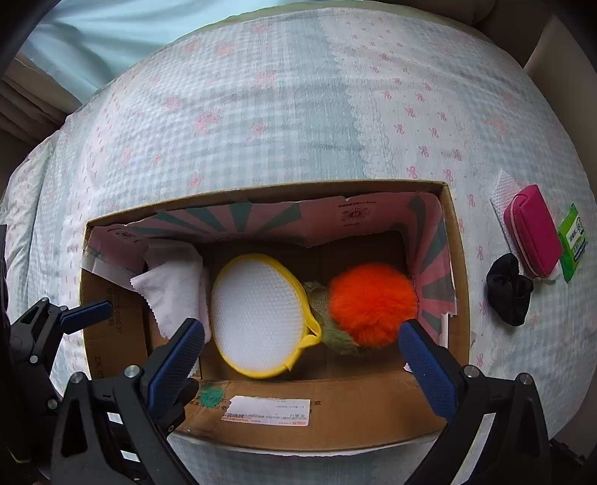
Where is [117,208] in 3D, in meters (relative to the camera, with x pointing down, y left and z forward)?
(-0.059, 0.283, 0.279)

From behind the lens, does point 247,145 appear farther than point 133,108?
No

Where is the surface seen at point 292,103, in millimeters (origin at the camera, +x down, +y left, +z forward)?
(-183, 8, 264)

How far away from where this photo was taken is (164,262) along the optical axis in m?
0.191

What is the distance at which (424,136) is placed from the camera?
232mm

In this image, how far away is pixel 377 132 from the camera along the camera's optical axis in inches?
9.51

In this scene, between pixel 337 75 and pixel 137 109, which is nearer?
pixel 337 75

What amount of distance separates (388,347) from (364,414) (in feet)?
0.246

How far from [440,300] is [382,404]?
0.088 meters

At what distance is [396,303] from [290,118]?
0.241 metres

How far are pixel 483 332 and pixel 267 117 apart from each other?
1.202 ft

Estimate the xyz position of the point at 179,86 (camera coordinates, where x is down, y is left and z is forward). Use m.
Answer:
(-0.293, 0.218, 0.313)

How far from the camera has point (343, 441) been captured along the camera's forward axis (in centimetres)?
10.2

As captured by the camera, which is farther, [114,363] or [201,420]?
[114,363]

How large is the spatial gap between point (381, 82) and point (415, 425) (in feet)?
1.246

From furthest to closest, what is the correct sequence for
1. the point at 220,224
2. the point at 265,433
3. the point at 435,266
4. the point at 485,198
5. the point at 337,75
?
the point at 337,75, the point at 485,198, the point at 220,224, the point at 435,266, the point at 265,433

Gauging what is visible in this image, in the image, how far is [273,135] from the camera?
25.9cm

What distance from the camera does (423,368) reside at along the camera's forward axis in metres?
0.077

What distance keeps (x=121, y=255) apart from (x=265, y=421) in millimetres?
220

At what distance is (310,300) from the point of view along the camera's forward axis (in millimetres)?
188

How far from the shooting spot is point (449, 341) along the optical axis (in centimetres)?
11.4

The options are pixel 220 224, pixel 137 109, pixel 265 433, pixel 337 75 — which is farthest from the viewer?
pixel 137 109

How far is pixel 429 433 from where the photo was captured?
0.293 ft
